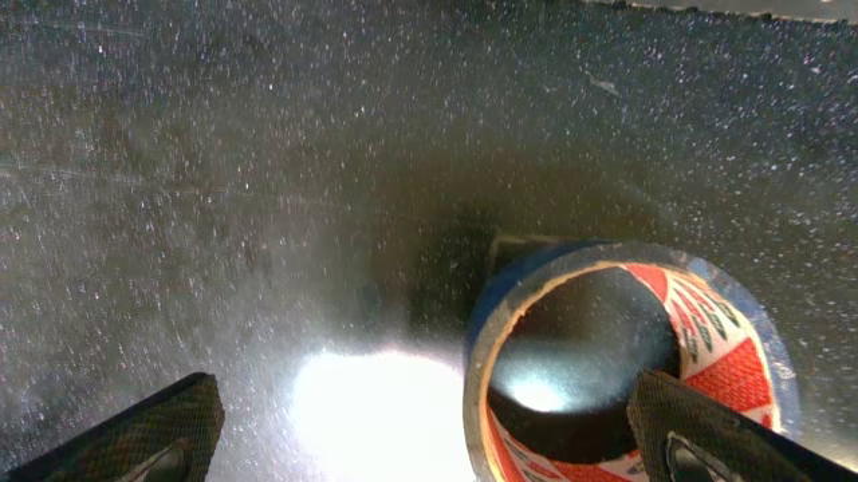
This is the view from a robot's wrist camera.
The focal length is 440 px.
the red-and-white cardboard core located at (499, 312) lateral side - Right.
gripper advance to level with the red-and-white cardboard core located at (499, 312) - 21 mm.
